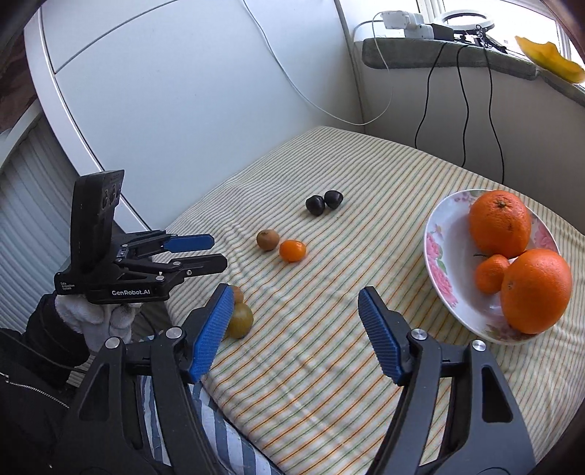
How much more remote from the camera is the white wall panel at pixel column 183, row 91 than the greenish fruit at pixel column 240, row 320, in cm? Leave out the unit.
11.5
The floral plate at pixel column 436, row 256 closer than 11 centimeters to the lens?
no
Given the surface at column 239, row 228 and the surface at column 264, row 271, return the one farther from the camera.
surface at column 239, row 228
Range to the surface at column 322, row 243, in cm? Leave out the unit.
25.5
